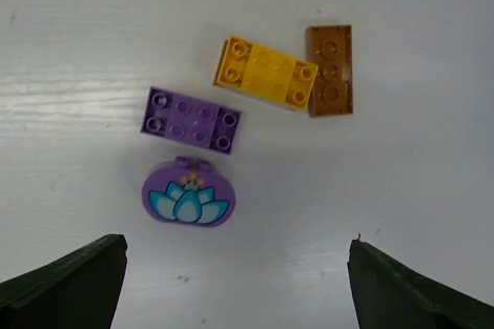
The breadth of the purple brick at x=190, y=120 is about 31mm.
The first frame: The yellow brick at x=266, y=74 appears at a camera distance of 271mm.
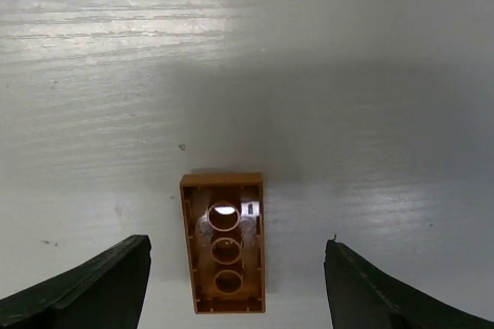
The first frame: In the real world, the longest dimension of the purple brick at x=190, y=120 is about 61mm.
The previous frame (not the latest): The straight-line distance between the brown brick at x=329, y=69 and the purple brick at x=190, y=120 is 109mm.
